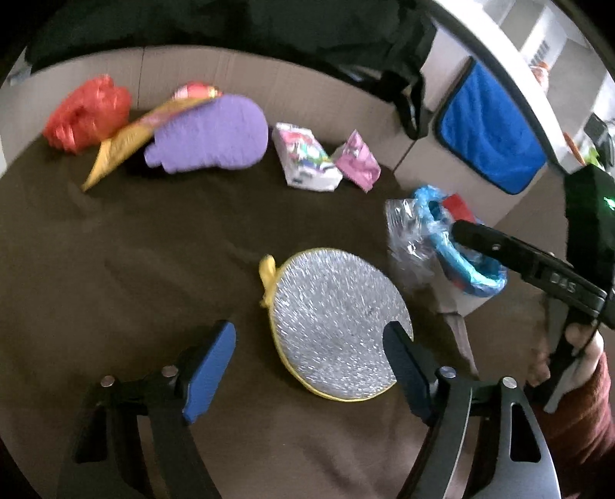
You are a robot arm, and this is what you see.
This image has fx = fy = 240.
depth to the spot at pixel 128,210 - 13.8 cm
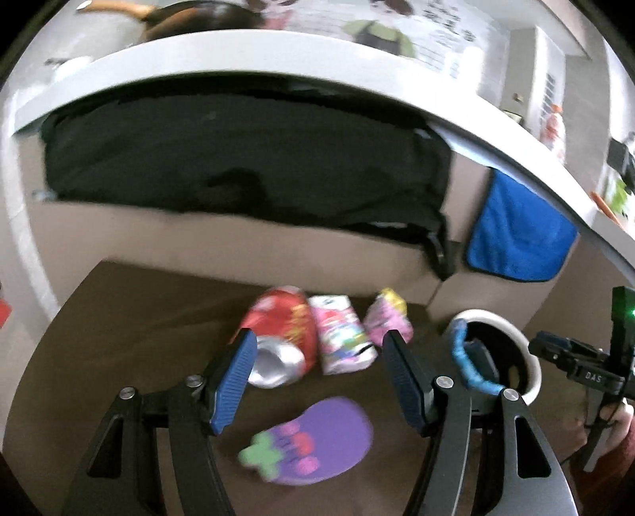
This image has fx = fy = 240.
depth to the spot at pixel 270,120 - 22.6 cm
